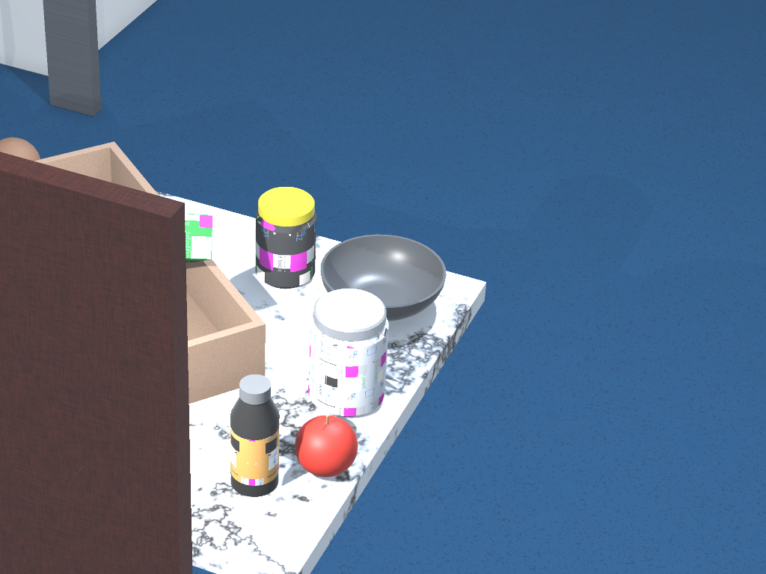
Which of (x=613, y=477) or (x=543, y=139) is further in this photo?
(x=543, y=139)

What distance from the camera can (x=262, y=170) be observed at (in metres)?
3.787

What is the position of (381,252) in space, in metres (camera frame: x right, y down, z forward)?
(-0.002, -0.040, 2.085)

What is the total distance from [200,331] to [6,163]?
0.768 m

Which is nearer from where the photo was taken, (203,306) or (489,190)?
(203,306)

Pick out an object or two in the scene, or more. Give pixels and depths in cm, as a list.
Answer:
- jar (348, 353): 182.6 cm
- bottle (254, 439): 173.5 cm

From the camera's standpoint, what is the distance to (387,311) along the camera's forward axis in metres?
1.972

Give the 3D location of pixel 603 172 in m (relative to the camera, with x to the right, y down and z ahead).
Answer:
(0.467, -0.243, 3.844)

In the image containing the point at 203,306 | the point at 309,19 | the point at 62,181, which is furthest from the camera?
the point at 309,19

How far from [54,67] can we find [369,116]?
688mm

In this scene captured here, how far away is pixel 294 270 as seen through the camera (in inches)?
80.37

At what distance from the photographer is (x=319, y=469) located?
5.839 feet

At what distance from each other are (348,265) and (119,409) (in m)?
0.790

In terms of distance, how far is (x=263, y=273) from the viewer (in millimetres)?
2053

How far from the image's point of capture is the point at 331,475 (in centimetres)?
179.0

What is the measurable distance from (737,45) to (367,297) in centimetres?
268.6

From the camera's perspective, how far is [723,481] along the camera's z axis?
10.056ft

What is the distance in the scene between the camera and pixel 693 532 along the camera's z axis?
296.1 cm
